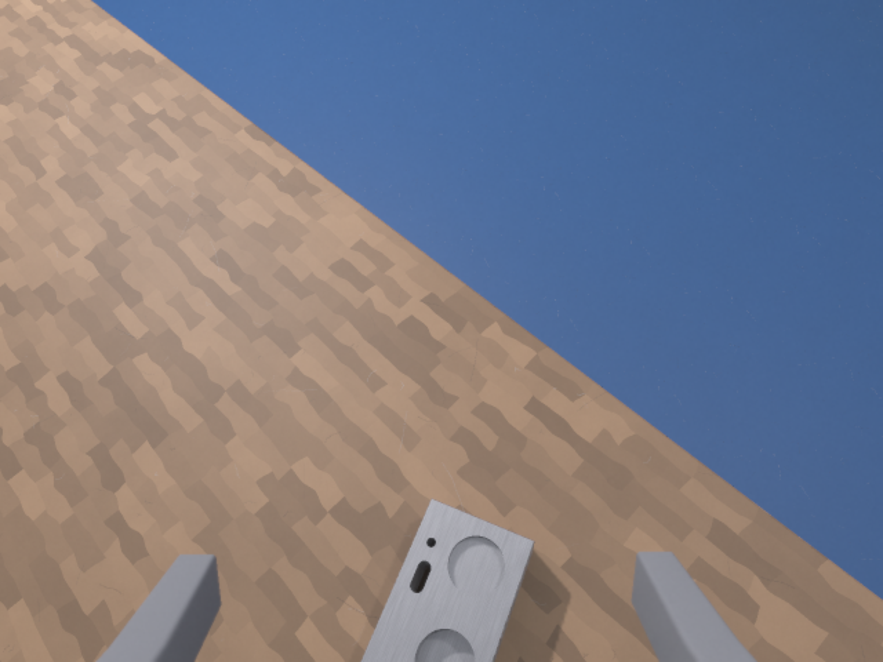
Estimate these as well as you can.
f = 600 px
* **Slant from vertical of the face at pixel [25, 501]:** 90°
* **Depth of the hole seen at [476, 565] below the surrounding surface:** 0.5 cm
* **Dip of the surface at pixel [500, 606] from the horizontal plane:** 0°
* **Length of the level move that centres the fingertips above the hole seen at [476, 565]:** 4.1 cm
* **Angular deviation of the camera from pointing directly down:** 31°
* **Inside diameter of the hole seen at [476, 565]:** 3.4 cm
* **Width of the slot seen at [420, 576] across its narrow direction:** 0.9 cm
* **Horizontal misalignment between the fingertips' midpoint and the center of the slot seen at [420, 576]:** 5.0 cm
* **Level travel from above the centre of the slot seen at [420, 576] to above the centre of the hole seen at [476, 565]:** 3.4 cm
